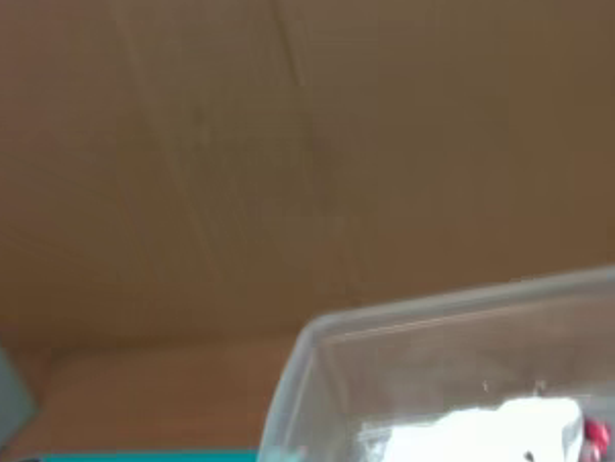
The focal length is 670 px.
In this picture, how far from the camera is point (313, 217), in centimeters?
I'd estimate 65.5 cm.
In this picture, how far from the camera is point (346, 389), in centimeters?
I'd estimate 48.6 cm.
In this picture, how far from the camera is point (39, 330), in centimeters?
I'd estimate 78.9 cm.
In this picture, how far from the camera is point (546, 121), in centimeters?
I'd estimate 56.8 cm.
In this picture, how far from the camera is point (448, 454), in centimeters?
I'd estimate 41.3 cm.
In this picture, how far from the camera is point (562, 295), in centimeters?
I'd estimate 43.7 cm.
